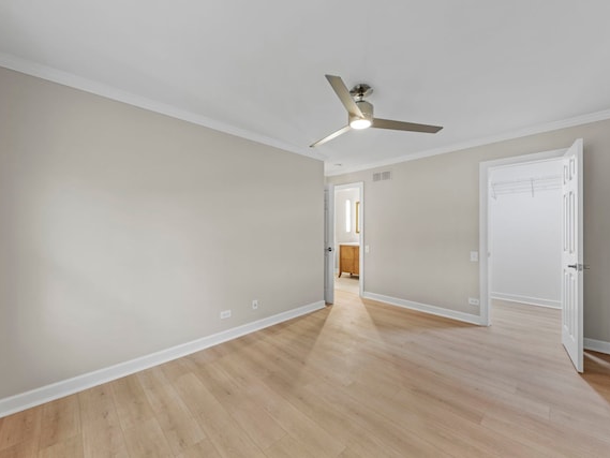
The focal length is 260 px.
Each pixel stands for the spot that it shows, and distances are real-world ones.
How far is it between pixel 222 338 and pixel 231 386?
3.04 ft

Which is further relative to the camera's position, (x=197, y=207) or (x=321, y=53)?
(x=197, y=207)

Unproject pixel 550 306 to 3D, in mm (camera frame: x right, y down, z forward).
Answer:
(4138, 1299, 4278)

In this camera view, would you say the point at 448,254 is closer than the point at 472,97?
No

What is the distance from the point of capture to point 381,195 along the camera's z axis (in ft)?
15.6

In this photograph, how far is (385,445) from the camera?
5.33 feet

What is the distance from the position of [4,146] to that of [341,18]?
8.29ft

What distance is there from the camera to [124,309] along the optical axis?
8.19ft

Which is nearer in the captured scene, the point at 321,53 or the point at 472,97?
the point at 321,53

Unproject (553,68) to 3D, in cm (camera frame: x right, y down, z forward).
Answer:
(193, -124, 197)

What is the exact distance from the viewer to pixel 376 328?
349 cm

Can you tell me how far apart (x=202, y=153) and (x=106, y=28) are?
1.36 m

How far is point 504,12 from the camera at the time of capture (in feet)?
4.84

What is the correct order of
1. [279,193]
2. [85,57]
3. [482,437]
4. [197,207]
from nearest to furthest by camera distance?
[482,437]
[85,57]
[197,207]
[279,193]

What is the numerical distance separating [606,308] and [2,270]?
18.2 ft

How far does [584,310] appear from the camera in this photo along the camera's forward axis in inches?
113

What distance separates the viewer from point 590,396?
2022mm

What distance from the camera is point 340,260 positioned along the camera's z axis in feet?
23.4

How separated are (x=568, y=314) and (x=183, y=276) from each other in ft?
13.5

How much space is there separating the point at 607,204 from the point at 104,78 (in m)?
5.05

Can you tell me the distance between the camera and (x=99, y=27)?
1723mm

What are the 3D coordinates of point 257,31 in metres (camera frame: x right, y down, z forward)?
(-0.30, -1.26, 1.71)

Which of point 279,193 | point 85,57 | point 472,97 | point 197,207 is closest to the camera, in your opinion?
point 85,57
